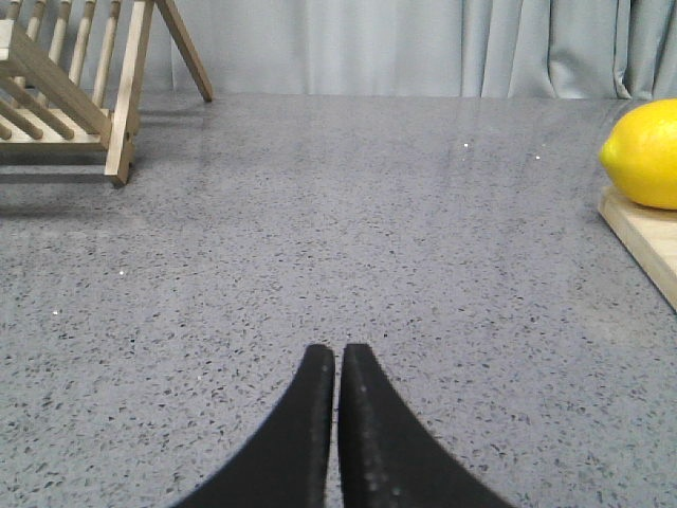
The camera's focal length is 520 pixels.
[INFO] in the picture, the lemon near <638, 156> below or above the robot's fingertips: above
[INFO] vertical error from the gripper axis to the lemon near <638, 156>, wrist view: up by 9 mm
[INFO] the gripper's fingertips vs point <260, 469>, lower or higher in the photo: higher
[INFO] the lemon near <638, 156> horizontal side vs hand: right
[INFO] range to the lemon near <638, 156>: 295 mm
